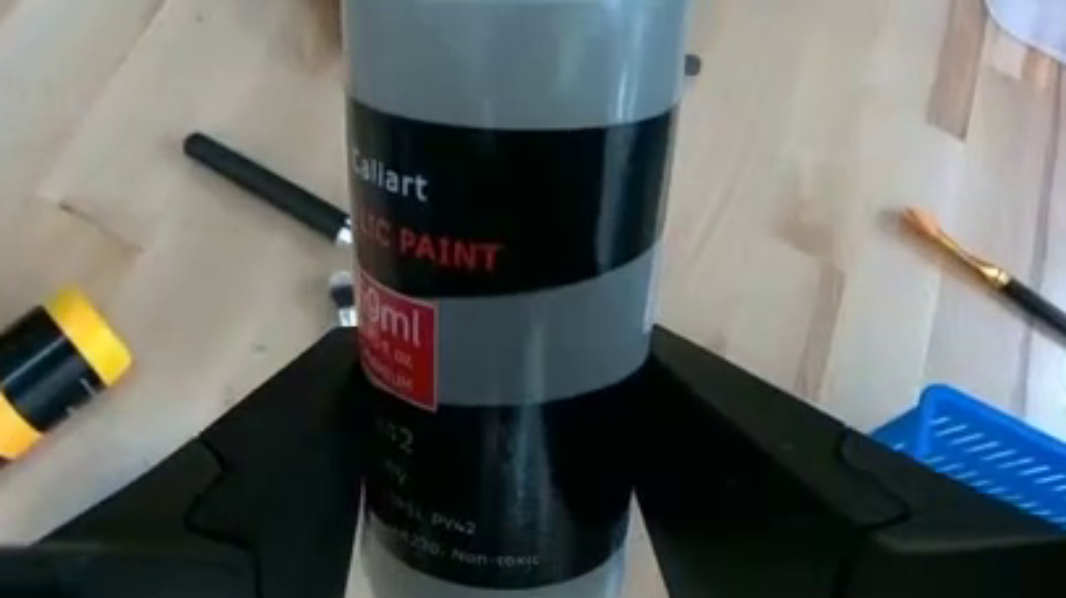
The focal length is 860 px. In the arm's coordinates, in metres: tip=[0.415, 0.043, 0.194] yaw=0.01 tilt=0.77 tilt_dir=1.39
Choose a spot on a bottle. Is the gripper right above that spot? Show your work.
Bottle: at (513, 19)
Where the gripper would land: (513, 370)
Offset right in the image: about -0.013 m
Offset up in the image: about 0.018 m
Image right, in the arm's axes = (cos(yaw), sin(yaw)) = (cos(0.01), sin(0.01)) = (1.000, 0.010)
Image up, in the arm's axes = (-sin(yaw), cos(yaw)) = (-0.010, 1.000)
Move = offset right * image right + offset up * image up = -0.013 * (1.000, 0.010) + 0.018 * (-0.010, 1.000) = (-0.013, 0.018) m
New position = tip + move = (0.415, 0.043) + (-0.013, 0.018) = (0.402, 0.061) m
Length of the move = sqrt((-0.013)^2 + 0.018^2) = 0.022 m
Lined up (within 0.02 m)? 0.022 >= 0.02, so no
